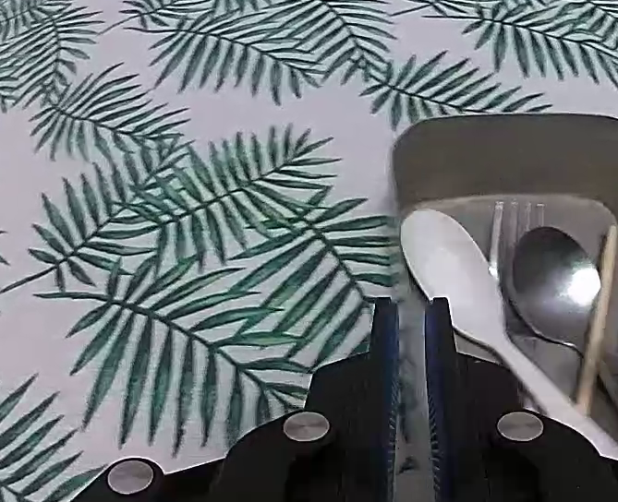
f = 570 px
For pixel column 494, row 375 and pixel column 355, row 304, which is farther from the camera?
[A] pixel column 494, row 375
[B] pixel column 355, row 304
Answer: [B]
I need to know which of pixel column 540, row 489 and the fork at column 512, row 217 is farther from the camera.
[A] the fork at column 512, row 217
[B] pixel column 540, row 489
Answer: [A]
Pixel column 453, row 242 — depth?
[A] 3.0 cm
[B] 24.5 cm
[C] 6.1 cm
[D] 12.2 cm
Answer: [B]
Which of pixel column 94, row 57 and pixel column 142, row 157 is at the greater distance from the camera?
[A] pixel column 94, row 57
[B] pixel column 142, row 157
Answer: [A]
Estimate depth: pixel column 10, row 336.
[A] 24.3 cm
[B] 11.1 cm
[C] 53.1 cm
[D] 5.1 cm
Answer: [A]
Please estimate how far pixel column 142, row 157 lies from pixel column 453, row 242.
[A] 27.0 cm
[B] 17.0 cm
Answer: [B]
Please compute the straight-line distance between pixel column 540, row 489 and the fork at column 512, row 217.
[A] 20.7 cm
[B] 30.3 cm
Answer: [A]
